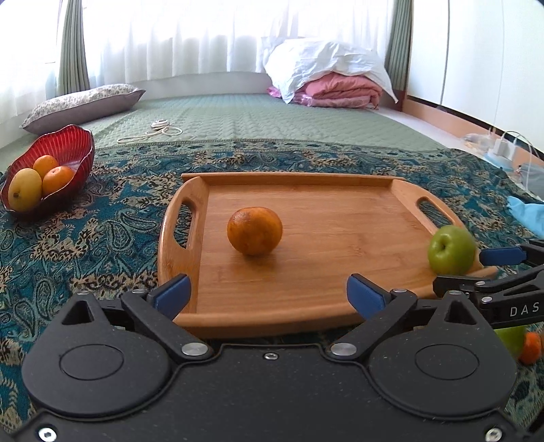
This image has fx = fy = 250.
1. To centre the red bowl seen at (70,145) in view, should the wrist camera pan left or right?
left
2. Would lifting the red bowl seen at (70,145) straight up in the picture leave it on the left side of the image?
yes
